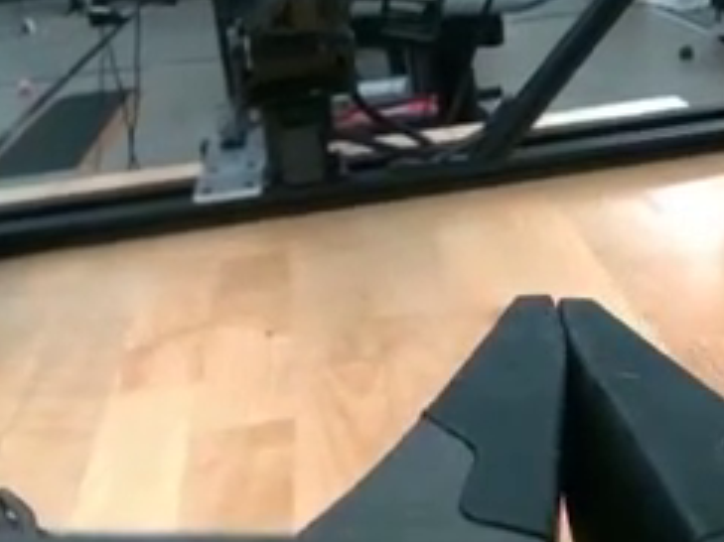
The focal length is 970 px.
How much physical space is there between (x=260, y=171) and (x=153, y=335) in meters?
0.23

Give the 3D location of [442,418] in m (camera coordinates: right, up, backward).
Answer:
(0.006, -0.011, -0.077)

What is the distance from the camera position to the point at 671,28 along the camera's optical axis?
14.232ft

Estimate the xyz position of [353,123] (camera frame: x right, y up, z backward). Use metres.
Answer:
(-0.006, 0.121, -0.789)

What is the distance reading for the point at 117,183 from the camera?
847 mm

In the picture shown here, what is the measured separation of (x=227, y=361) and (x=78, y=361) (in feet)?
0.28

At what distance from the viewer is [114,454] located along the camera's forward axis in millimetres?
467

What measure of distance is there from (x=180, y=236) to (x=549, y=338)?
0.65 m

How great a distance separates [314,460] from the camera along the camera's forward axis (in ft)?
1.43

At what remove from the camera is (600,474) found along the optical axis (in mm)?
79

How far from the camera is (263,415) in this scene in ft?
1.57

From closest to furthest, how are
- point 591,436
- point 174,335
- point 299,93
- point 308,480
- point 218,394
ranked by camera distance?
point 591,436, point 308,480, point 218,394, point 174,335, point 299,93

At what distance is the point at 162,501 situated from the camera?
1.400 ft

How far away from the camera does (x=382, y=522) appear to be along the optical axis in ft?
0.20

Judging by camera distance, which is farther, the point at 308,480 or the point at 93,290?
the point at 93,290

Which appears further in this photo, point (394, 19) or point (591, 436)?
point (394, 19)

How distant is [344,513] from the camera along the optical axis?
6.4 centimetres

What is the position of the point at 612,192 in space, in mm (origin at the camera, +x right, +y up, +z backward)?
(183, 58, -691)

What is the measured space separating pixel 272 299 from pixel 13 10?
17.364 feet

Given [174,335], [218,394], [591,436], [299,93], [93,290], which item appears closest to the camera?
[591,436]

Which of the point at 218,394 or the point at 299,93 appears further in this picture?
the point at 299,93

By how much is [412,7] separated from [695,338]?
0.841 ft

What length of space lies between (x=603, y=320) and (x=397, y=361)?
16.18 inches
